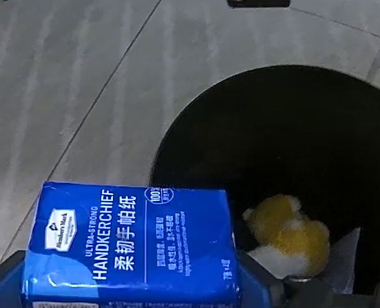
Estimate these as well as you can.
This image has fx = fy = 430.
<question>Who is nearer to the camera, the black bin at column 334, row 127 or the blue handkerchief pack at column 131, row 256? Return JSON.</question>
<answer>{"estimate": "blue handkerchief pack"}</answer>
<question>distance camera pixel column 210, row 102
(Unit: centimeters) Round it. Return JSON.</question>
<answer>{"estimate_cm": 30}</answer>
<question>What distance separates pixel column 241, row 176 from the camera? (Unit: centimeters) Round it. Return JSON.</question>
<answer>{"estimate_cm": 43}</answer>
